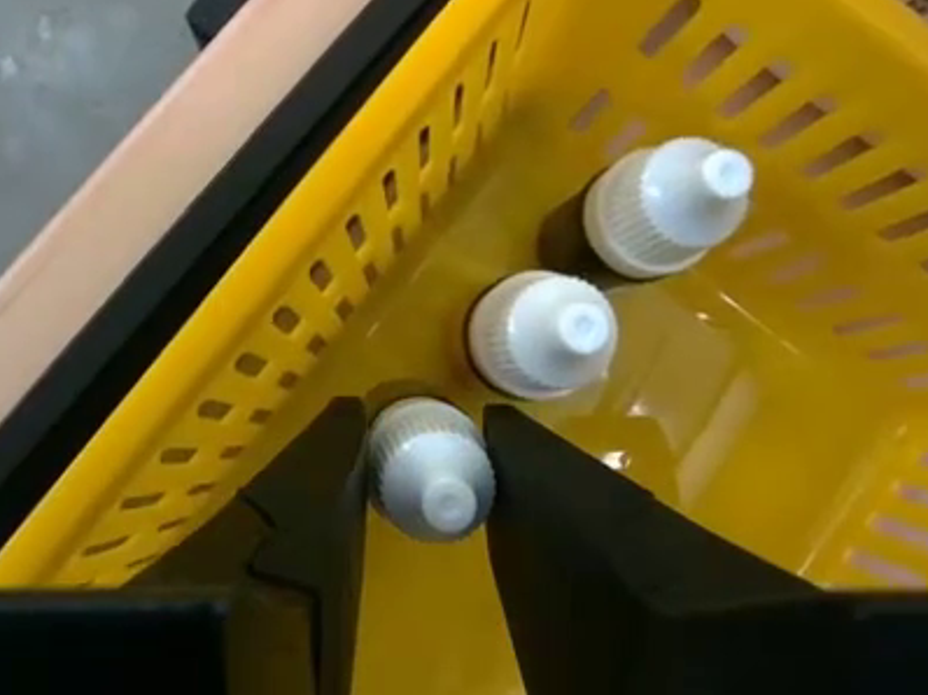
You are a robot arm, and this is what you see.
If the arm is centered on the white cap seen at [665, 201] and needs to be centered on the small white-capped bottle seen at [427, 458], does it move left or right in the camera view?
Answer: left
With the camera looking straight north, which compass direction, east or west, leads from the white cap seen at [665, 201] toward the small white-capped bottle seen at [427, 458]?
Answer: west
